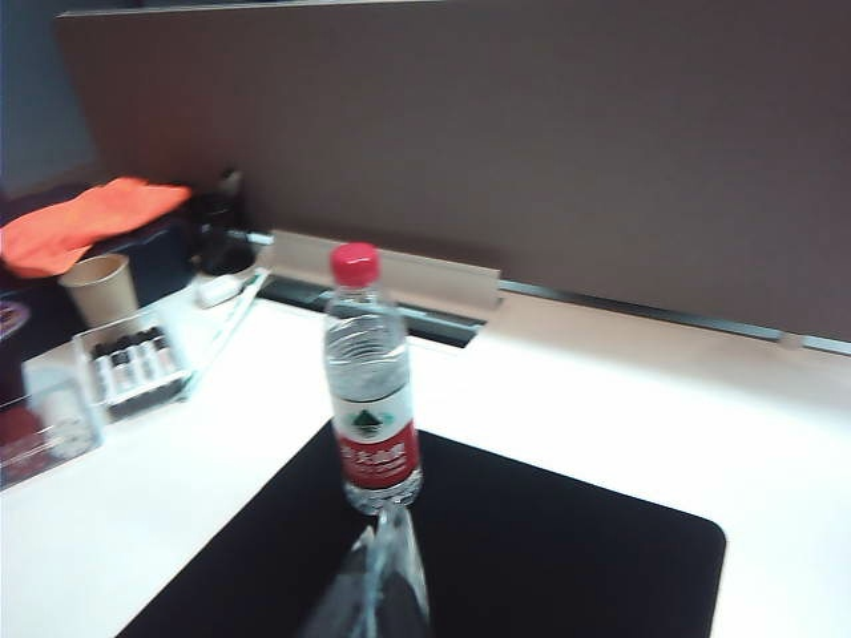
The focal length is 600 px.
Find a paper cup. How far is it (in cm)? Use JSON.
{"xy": [99, 286], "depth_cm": 70.9}
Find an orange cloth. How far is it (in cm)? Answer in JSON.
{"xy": [80, 219], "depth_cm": 81.2}
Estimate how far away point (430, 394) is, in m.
0.625
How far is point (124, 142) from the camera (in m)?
1.004
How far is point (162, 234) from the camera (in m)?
0.823
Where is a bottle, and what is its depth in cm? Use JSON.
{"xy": [374, 399], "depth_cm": 42.6}
